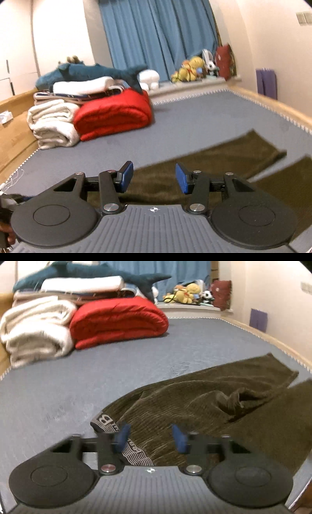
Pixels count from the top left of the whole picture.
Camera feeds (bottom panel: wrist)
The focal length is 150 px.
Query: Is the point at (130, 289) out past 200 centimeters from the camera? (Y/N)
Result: N
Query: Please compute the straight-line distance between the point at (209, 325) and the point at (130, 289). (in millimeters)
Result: 737 millimeters
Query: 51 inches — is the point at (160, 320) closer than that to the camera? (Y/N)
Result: Y
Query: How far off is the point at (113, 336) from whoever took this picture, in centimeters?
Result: 75.8 centimeters
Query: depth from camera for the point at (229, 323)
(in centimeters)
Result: 122.7 centimeters
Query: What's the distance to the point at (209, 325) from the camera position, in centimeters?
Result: 109.9 centimeters
